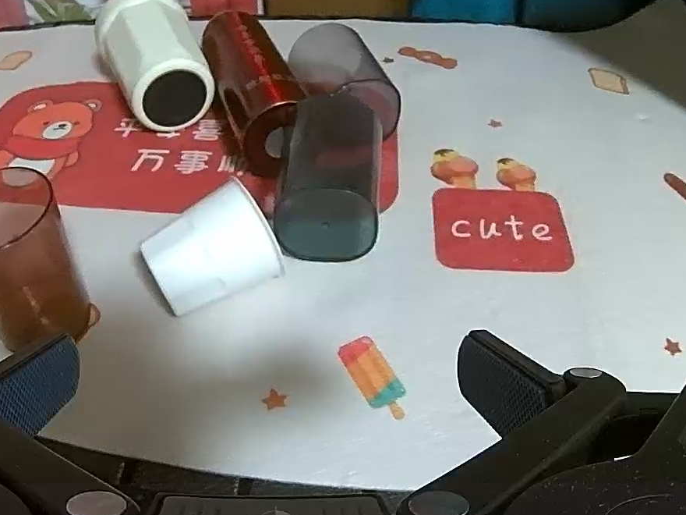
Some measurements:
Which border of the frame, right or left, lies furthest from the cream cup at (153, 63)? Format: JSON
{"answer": "right"}

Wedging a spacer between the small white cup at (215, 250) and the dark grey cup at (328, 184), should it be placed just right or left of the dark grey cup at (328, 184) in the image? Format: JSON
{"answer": "left"}

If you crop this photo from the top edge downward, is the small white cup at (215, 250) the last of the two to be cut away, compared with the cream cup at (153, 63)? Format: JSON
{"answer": "yes"}

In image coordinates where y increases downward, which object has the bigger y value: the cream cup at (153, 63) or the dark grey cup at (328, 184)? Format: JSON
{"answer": "the dark grey cup"}

